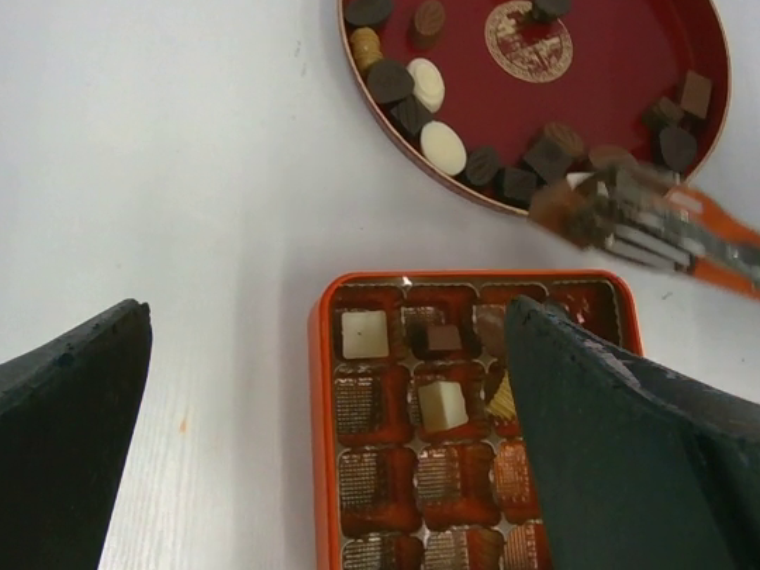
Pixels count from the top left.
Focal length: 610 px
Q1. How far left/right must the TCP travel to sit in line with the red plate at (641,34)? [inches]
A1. 9.8 inches right.

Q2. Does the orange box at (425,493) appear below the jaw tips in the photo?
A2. Yes.

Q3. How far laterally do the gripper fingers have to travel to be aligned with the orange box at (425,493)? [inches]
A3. 2.1 inches right.

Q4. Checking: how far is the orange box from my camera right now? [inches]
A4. 13.4 inches.

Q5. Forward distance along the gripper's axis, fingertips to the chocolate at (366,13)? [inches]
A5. 12.1 inches.

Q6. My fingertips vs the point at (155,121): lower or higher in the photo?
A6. Lower.

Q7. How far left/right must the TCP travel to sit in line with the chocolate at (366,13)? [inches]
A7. 1.1 inches right.

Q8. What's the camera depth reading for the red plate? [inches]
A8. 18.8 inches.

